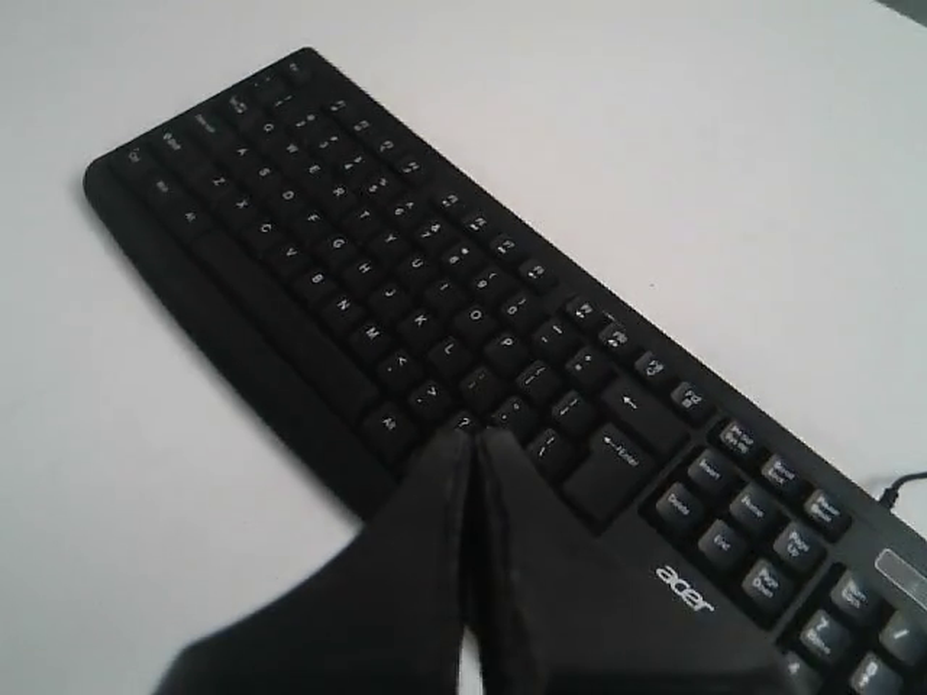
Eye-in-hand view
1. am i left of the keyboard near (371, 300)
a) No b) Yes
a) No
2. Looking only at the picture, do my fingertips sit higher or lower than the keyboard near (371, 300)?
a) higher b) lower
b) lower
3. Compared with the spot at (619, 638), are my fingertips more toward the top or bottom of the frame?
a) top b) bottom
a) top
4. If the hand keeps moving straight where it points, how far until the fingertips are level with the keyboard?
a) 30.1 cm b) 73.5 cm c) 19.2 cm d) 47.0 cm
c) 19.2 cm
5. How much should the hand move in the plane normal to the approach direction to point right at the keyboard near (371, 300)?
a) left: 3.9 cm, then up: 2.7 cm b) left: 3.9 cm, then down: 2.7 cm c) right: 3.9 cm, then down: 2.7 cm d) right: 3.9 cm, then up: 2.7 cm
b) left: 3.9 cm, then down: 2.7 cm
